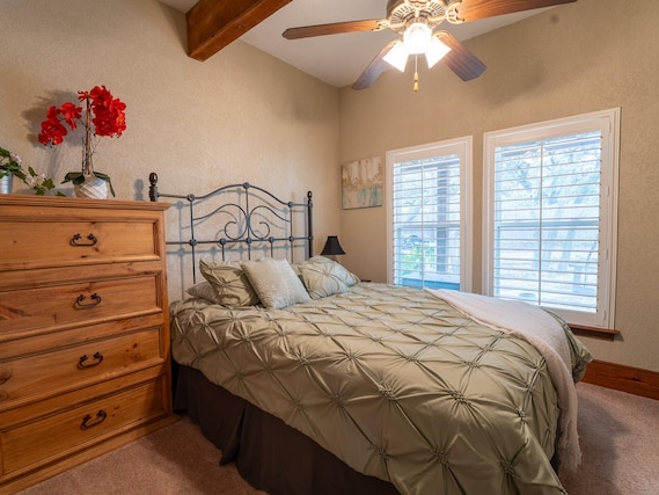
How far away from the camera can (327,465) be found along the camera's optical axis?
131cm

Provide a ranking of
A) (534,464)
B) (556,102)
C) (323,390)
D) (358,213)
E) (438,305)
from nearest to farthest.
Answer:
(534,464) → (323,390) → (438,305) → (556,102) → (358,213)

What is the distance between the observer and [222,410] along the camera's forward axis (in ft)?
5.91

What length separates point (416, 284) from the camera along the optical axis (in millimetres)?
3453

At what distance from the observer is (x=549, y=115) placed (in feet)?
8.73

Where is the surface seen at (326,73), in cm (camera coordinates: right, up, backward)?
(-4, 188, -355)

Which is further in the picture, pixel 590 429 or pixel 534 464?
pixel 590 429

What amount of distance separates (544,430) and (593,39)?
2788 millimetres

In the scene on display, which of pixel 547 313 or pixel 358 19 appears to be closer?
pixel 547 313

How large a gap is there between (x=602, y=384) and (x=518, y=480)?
7.39 feet

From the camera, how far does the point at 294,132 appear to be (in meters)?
3.43

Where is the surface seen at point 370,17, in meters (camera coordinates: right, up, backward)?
(0.32, 1.84, -2.65)

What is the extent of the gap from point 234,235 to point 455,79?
248cm

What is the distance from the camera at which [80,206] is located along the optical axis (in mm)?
1595

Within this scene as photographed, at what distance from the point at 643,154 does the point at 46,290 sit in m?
3.71

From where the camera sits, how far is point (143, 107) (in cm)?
229

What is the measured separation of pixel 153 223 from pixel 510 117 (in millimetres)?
2880

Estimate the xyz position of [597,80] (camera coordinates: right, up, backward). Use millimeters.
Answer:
(1958, 1223, -2484)

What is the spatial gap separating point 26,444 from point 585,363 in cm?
293

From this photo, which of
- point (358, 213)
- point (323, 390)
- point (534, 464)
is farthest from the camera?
point (358, 213)

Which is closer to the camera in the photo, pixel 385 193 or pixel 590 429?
pixel 590 429

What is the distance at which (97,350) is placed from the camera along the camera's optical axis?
1.69m

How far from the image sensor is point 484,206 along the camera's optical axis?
2.99 meters
